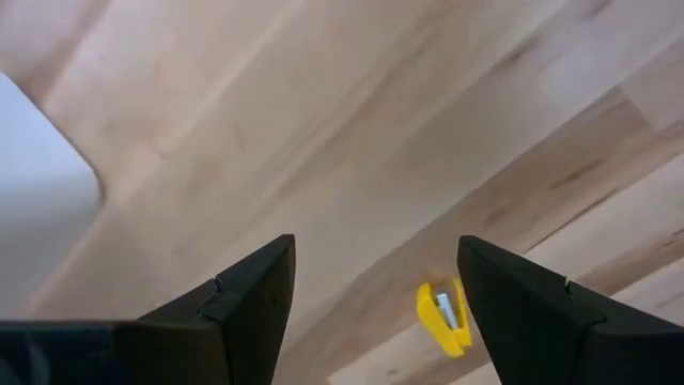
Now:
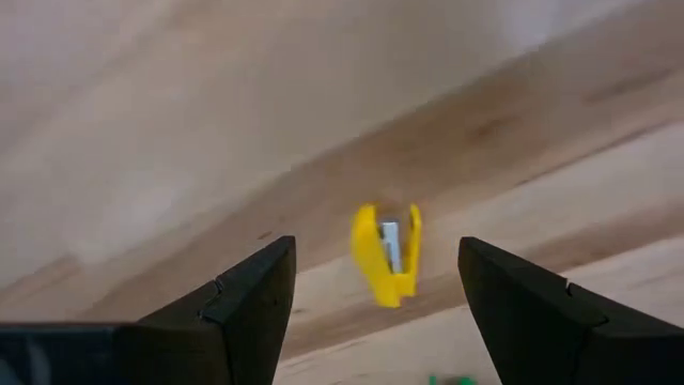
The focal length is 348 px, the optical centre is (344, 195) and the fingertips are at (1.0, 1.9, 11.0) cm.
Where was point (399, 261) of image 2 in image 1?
[454, 319]
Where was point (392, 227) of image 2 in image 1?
[444, 297]
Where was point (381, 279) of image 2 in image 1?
[444, 336]
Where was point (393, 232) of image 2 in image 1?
[445, 300]
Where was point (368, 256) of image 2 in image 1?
[431, 320]
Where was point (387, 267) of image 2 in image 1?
[447, 326]
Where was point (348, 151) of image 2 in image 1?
[403, 249]
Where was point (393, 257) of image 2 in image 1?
[449, 317]
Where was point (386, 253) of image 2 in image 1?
[443, 316]
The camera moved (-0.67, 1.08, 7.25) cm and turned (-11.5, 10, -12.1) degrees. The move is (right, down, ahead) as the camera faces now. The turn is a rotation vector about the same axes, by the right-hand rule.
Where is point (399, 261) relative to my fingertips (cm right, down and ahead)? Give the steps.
Match in image 1: (454, 319)
Lens distortion: small
Without the rotation = (454, 319) rotated by (11.5, -10, 12.1) degrees = (368, 254)
Parallax in x = 368 − 399 = -31 px
Pixels from centre = 368 − 344 = 24 px
Depth = (focal length × move right − pixels from centre × move ahead) ÷ parallax = (348 × (-0.67) − 24 × 7.25) ÷ (-31) = (-233.16 − 174) ÷ (-31) = -407.16 ÷ (-31) = 13.1 cm
Right of the camera = (x − centre x) × depth ÷ focal length = (399 − 344) × 13.1 ÷ 348 = 2.1 cm
Down from the camera = (y − centre y) × depth ÷ focal length = (261 − 195) × 13.1 ÷ 348 = 2.5 cm
Offset = (right, down, depth) − fingertips = (2.1, 2.5, 13.1) − (1.0, 1.9, 11.0) = (1.1, 0.6, 2.1) cm
If I closed now, would that point be between the fingertips? no
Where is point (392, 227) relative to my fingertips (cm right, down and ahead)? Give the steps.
Match in image 1: (444, 297)
Lens distortion: small
Without the rotation = (444, 297) rotated by (11.5, -10, 12.1) degrees = (364, 234)
Parallax in x = 364 − 392 = -28 px
Pixels from centre = 364 − 344 = 20 px
Depth = (focal length × move right − pixels from centre × move ahead) ÷ parallax = (348 × (-0.67) − 20 × 7.25) ÷ (-28) = (-233.16 − 145) ÷ (-28) = -378.16 ÷ (-28) = 13.5 cm
Right of the camera = (x − centre x) × depth ÷ focal length = (392 − 344) × 13.5 ÷ 348 = 1.9 cm
Down from the camera = (y − centre y) × depth ÷ focal length = (227 − 195) × 13.5 ÷ 348 = 1.2 cm
Offset = (right, down, depth) − fingertips = (1.9, 1.2, 13.5) − (1.0, 1.9, 11.0) = (0.9, -0.7, 2.5) cm
If I closed now, would that point be between the fingertips? no
